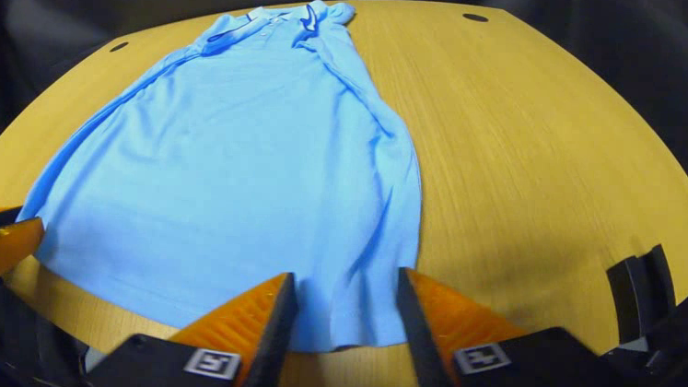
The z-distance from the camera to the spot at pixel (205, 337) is 86mm.
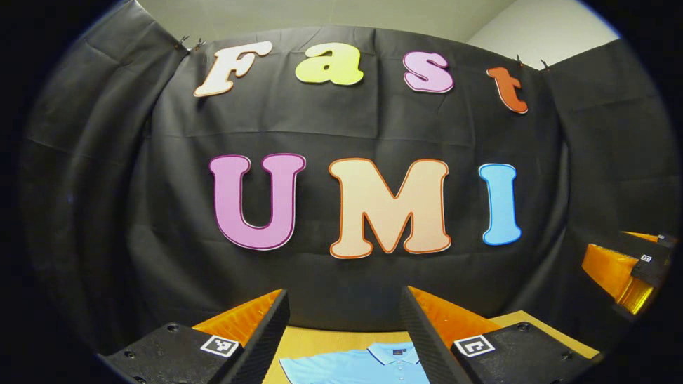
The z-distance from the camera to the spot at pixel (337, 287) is 576mm.
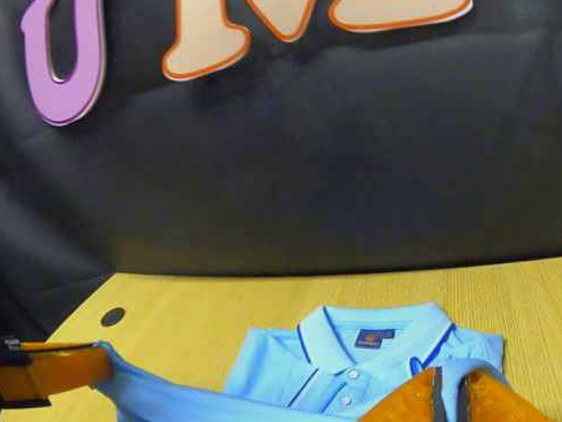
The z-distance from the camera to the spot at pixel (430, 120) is 352mm.
